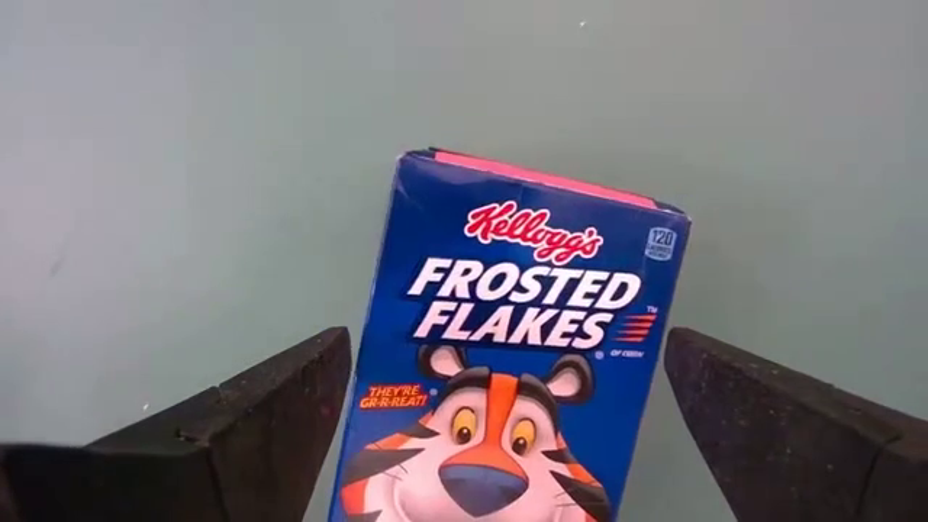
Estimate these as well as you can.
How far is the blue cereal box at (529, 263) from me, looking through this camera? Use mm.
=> It's 105 millimeters away.
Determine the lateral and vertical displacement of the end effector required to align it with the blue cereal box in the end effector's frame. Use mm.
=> 4 millimeters to the right and 20 millimeters up should do it.
